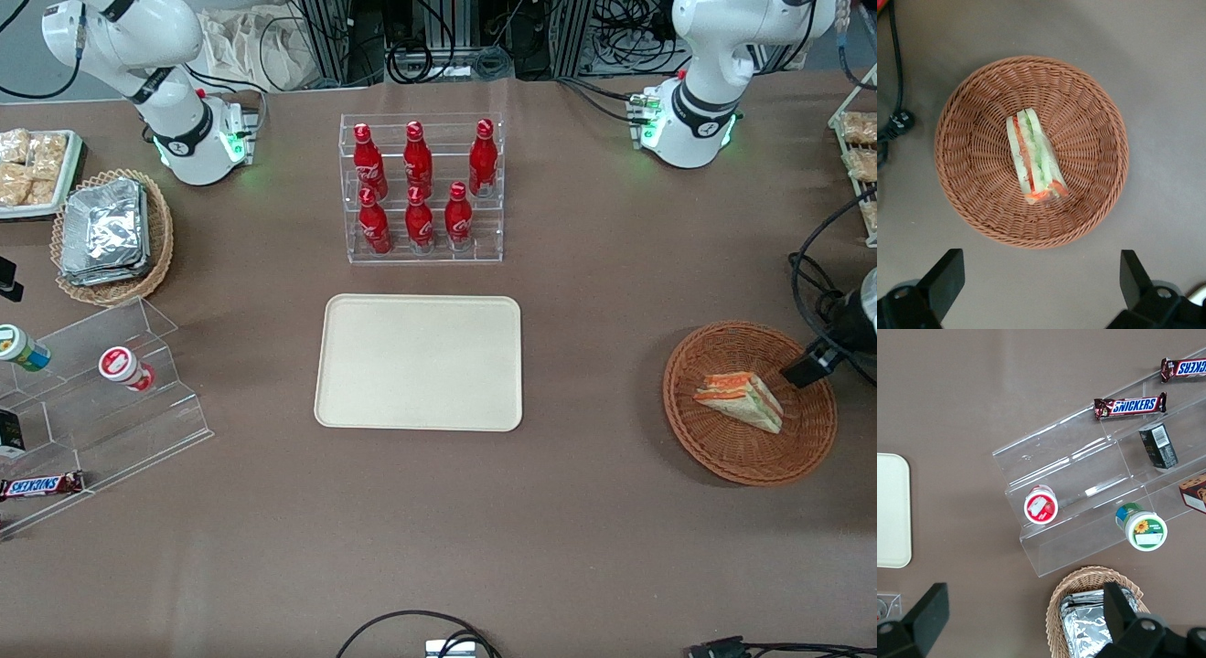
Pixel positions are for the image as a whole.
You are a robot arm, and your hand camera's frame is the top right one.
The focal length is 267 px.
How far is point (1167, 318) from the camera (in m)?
0.09
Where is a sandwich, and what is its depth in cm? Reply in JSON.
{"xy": [1035, 158], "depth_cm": 35.3}
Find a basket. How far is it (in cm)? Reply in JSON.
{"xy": [973, 103], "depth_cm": 41.3}
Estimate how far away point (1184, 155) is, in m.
0.45
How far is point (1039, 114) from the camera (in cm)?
42.6
